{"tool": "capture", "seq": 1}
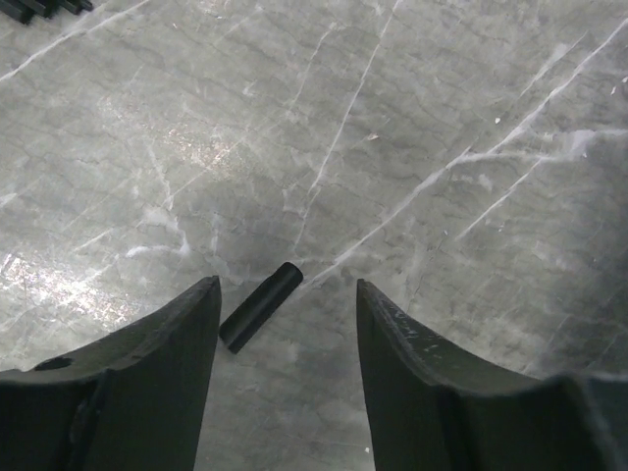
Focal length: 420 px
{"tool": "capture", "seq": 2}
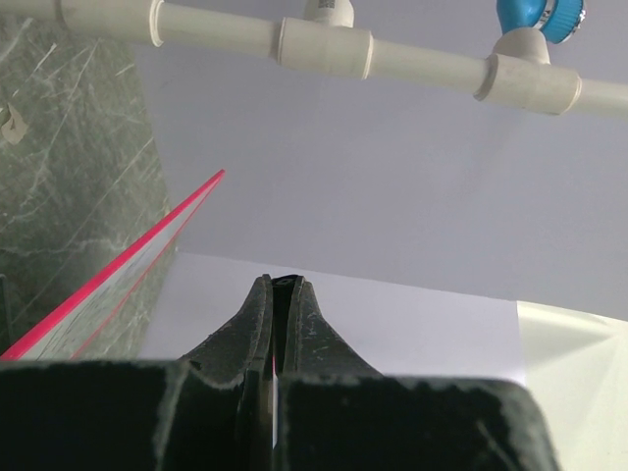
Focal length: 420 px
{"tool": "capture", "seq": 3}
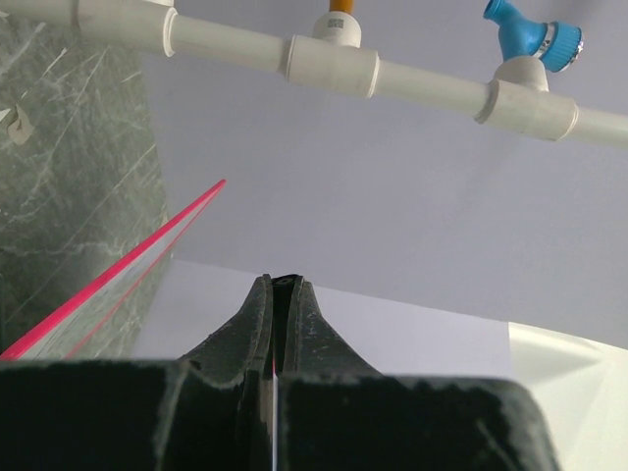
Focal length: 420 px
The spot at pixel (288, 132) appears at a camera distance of 728 millimetres.
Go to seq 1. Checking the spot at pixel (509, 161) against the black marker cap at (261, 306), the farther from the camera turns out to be the spot at pixel (509, 161).
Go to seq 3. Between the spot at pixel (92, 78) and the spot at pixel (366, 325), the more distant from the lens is the spot at pixel (366, 325).
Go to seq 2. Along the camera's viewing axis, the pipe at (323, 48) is 289 millimetres out.
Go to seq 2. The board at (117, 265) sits 265 millimetres from the camera.
